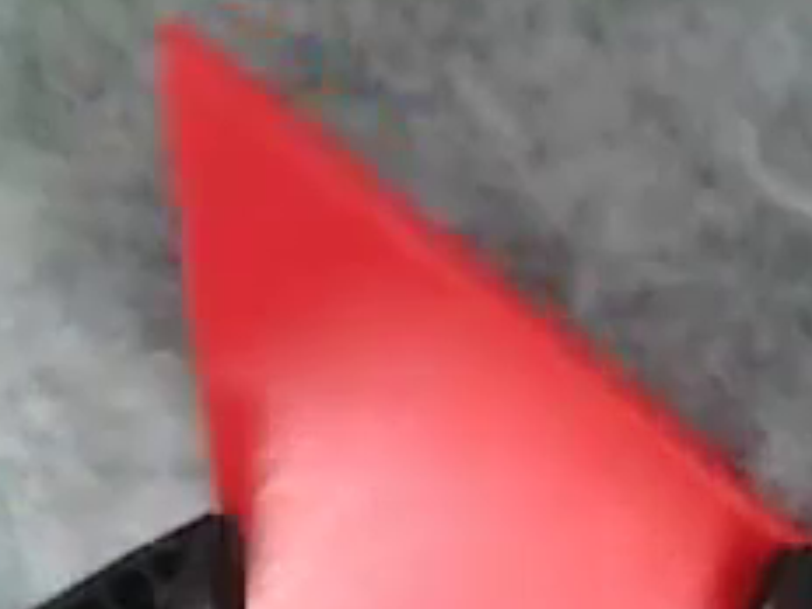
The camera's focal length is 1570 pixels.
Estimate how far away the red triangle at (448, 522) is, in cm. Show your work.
Real size: about 3.8 cm
Edge pixels: (250, 548), (743, 484)
Size in the image = sqrt((743 - 250)^2 + (548 - 484)^2) = 497 px
Depth = focal length * real size / size in the image = 1570 * 3.8 / 497 = 12.0 cm
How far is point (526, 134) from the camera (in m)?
0.121
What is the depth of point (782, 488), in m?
0.126
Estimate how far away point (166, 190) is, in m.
0.127
